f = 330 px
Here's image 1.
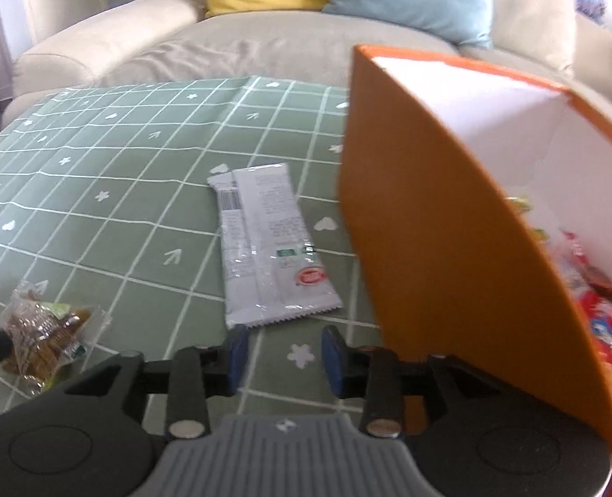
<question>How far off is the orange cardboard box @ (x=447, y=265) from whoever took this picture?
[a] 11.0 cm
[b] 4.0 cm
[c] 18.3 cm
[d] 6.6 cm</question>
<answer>a</answer>
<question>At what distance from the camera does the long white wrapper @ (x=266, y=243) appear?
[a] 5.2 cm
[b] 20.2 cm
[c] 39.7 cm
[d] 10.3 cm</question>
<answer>b</answer>
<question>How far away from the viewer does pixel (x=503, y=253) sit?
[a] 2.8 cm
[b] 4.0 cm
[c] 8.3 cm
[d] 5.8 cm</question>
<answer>c</answer>
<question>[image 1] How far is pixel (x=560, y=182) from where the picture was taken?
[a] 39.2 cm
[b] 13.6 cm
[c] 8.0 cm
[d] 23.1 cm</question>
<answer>d</answer>
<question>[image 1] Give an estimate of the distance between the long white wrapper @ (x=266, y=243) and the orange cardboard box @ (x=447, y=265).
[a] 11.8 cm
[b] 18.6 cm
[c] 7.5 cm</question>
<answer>a</answer>
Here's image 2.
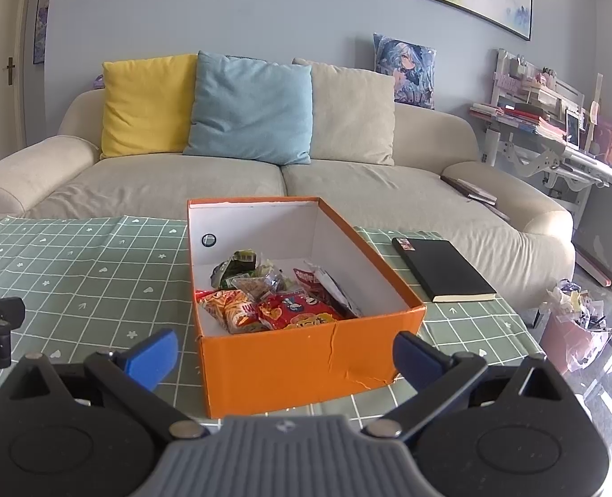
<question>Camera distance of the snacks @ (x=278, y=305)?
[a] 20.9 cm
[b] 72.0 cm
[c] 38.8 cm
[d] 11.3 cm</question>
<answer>c</answer>
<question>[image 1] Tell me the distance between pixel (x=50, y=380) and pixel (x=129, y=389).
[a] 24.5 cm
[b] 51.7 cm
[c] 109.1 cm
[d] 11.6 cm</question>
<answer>d</answer>
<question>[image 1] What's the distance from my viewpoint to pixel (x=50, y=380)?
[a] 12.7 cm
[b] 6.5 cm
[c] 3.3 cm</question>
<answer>a</answer>
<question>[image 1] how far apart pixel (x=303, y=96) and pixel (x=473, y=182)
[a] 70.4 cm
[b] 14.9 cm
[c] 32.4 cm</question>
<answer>c</answer>
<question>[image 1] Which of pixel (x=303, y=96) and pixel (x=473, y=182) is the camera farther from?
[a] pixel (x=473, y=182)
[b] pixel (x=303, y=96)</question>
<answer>b</answer>
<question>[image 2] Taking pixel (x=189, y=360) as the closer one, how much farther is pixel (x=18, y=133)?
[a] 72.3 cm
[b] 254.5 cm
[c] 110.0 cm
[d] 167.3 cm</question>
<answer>d</answer>
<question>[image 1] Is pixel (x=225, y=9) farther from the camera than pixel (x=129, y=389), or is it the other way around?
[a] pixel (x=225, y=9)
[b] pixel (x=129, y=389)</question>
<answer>a</answer>
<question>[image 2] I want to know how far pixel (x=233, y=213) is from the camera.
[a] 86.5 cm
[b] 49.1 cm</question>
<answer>b</answer>
